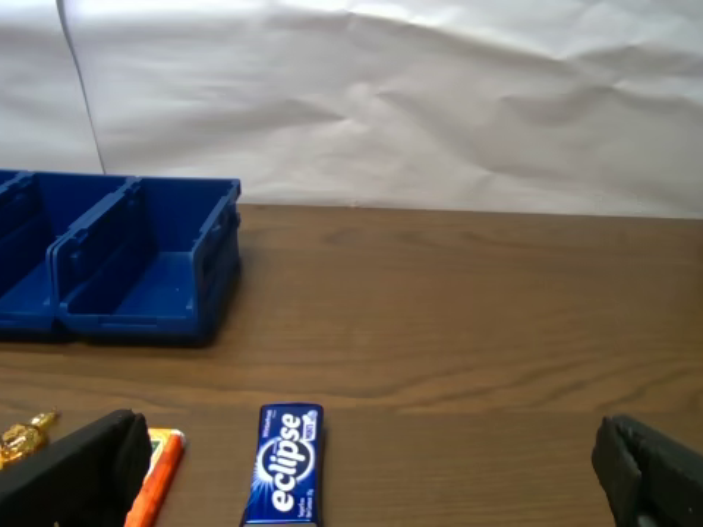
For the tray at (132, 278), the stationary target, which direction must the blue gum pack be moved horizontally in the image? left
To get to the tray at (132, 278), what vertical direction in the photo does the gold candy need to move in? up
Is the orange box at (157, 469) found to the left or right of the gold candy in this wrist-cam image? right
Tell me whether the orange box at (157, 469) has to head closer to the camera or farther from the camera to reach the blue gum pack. farther
